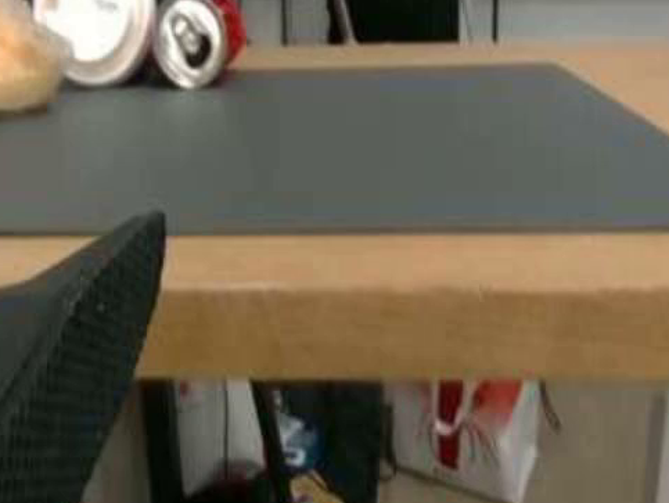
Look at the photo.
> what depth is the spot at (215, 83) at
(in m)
0.527 m
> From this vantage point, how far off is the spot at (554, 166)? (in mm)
254 mm
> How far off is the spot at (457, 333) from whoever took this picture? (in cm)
17.3 cm
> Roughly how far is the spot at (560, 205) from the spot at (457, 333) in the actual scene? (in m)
0.063 m
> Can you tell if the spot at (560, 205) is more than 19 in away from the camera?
No
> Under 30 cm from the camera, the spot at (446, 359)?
Yes
